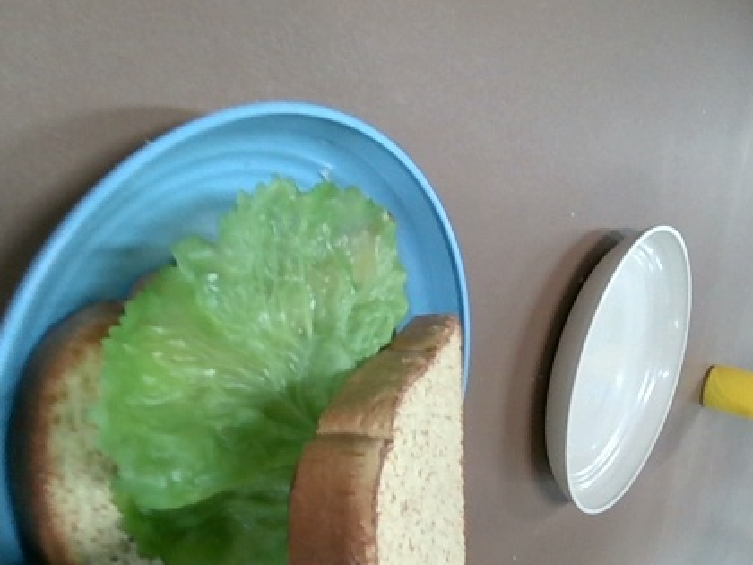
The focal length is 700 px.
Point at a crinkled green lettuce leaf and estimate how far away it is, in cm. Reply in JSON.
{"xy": [239, 341], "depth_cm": 17.8}
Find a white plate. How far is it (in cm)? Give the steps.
Position in the image: (617, 361)
Opposite edges: (581, 511), (651, 230)
Apparent span = sqrt((651 - 581)^2 + (511 - 230)^2) = 290 px
True span: about 19.6 cm
Distance from the camera = focal length * true span / apparent span = 700 * 19.6 / 290 = 47.3 cm
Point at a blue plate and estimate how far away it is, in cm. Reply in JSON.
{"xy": [171, 191], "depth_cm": 19.6}
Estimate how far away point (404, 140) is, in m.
0.278
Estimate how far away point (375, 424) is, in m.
0.156
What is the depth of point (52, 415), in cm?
17.6
